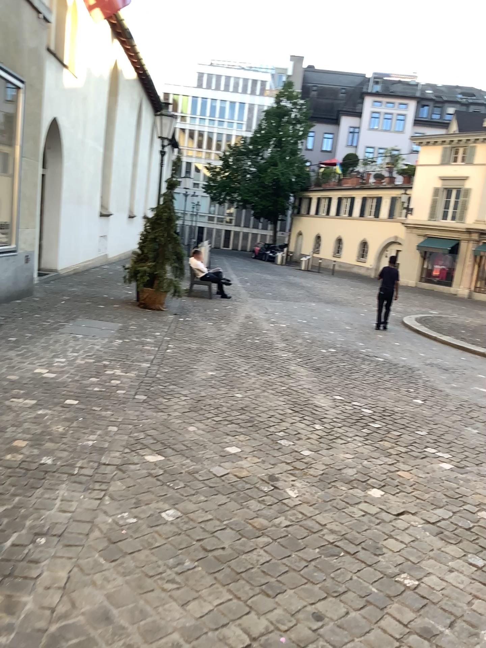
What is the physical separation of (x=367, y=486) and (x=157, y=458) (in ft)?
4.46

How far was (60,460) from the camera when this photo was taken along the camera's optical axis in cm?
329

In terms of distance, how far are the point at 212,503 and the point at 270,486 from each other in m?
0.46

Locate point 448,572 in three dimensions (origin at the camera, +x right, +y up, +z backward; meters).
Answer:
(0.96, -1.19, -2.52)

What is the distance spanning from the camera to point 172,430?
407 cm

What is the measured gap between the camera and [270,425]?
175 inches

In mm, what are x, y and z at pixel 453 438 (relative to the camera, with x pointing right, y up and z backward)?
(1812, -1039, -4625)

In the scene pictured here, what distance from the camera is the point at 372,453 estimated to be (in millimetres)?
4027

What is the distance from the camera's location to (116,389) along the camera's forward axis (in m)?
4.93

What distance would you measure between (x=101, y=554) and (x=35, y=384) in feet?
9.03

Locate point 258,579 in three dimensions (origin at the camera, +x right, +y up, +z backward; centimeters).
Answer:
(7, -112, -230)

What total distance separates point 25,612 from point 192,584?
25.0 inches

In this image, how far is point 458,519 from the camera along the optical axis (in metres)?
3.07

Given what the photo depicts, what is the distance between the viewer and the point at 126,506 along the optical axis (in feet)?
9.22

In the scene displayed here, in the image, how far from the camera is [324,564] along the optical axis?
2.48m

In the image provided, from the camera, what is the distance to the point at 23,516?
8.54 ft
